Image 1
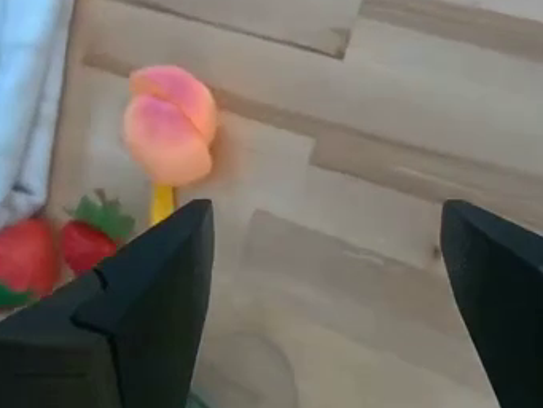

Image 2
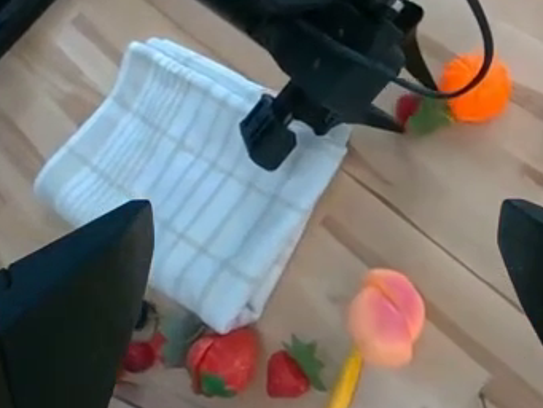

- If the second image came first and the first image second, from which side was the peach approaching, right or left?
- Right
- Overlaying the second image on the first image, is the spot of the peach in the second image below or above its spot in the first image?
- Below
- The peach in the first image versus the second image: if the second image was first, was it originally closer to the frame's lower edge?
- Yes
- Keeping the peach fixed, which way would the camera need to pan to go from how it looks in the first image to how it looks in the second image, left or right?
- Left
